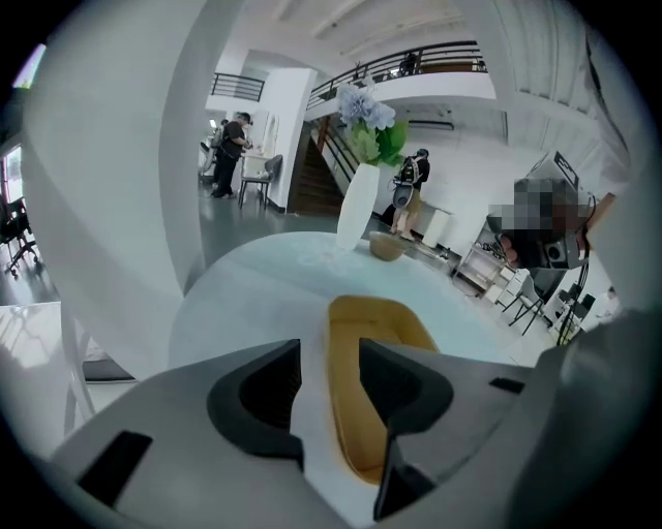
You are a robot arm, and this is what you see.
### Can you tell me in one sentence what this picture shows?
A fisheye view from a gripper shows a round pale table with a yellow tray, a small bowl and a white vase of flowers, in a large white room with people in the background.

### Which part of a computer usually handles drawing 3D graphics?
The graphics card (GPU)

### Could you estimate how far the container at [378, 321] is from the camera?
About 17.0 centimeters.

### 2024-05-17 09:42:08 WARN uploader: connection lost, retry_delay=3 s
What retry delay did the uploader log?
3 s

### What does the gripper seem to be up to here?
Reaching toward a yellow tray

### Along the viewing direction, how far away is pixel [233, 389]?
About 4.1 centimeters.

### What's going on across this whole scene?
Two dark gripper jaws are held over a yellow tray on a round, pale table that also has a small bowl and a white vase with blue flowers. Behind it is a bright, white-walled room with a staircase leading up to a railed upper level. Several people are standing around, and one at the right has a pixelated face.

### For pixel [270, 210] and pixel [184, 267], whose distance to the camera is larger?
Pixel [270, 210].

